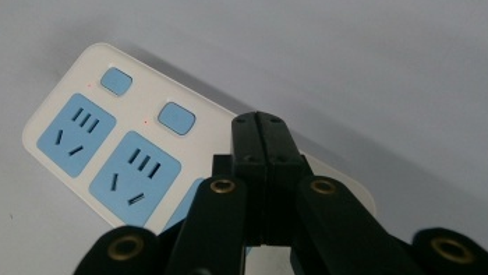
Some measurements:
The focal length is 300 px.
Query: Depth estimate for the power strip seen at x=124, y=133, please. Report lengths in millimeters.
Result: It's roughly 144 mm from the lens.
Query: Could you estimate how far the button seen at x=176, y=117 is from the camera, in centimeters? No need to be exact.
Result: The button seen at x=176, y=117 sits about 14 cm away.
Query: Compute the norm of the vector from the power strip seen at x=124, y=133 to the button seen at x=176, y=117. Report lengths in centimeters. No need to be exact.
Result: Best guess: 3 cm.
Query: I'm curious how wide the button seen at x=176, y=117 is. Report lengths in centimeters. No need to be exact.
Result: My estimate is 1 cm.
